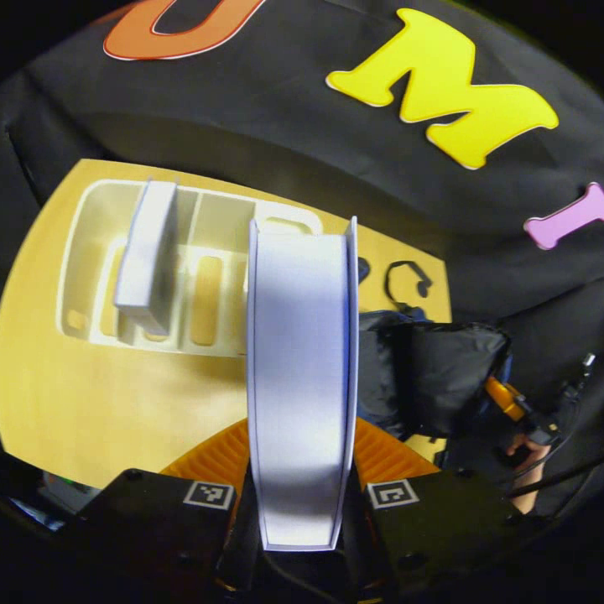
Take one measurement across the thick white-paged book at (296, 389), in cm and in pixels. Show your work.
True span ≈ 4.0 cm
Edge pixels: (247, 389), (356, 389)
Span in the image = 356 − 247 = 109 px
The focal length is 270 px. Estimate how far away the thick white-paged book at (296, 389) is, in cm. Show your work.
Depth = focal length × true span / span in the image = 270 × 4.0 / 109 = 9.9 cm
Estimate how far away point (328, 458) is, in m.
0.090
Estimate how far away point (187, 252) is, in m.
0.409
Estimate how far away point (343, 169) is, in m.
0.428
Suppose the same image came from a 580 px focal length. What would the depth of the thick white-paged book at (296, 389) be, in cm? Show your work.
Depth = focal length × true span / span in the image = 580 × 4.0 / 109 = 21.3 cm
